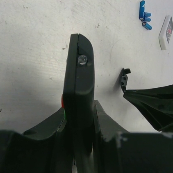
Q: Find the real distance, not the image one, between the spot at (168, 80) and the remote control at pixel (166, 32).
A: ~18.6 cm
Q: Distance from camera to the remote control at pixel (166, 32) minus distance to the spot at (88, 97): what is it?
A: ~42.6 cm
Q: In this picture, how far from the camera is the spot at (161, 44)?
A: ~49.3 cm
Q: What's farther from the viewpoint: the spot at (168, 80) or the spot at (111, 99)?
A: the spot at (168, 80)
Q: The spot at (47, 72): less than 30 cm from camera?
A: yes
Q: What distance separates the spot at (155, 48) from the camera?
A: ~46.1 cm
